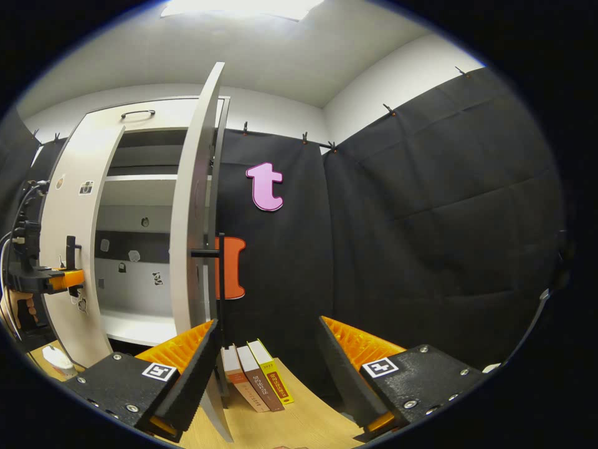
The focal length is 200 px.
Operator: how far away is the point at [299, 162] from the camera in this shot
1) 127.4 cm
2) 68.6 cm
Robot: 1) 127.4 cm
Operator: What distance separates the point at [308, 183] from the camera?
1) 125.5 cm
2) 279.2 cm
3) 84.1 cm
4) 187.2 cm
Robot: 1) 125.5 cm
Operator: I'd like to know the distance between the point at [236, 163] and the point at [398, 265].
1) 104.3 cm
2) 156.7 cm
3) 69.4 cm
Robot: 1) 104.3 cm
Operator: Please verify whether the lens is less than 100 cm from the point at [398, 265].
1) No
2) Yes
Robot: 2) Yes
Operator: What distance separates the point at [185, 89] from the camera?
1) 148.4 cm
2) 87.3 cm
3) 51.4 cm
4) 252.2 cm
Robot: 1) 148.4 cm
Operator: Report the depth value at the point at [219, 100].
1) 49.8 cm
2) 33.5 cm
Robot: 1) 49.8 cm
